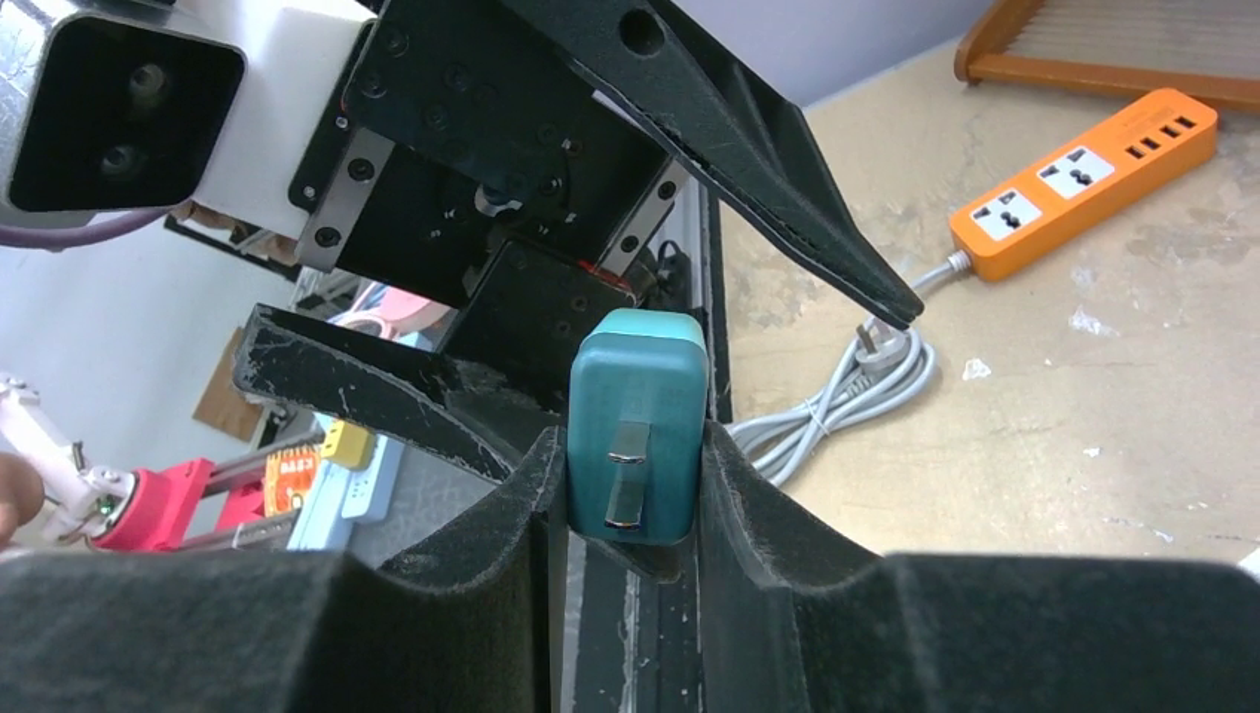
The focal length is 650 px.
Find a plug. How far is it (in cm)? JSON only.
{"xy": [641, 364], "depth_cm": 12.2}
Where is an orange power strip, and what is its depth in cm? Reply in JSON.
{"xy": [1152, 141], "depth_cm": 40.8}
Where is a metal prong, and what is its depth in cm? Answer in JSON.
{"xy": [627, 452], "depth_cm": 12.2}
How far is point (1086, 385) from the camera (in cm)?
38.8
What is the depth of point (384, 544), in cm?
66.5
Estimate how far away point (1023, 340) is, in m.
0.422
